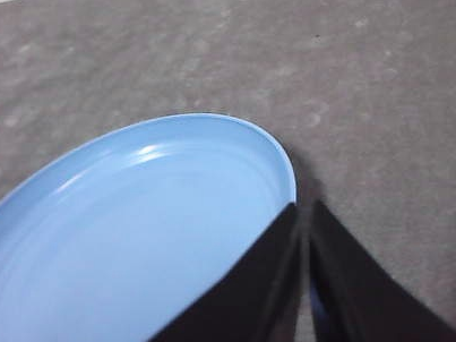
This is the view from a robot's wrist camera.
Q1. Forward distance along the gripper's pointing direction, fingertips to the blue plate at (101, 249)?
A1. roughly 13.7 cm

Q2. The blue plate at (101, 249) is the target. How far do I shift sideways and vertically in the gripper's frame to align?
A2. left 11.5 cm; down 11.5 cm

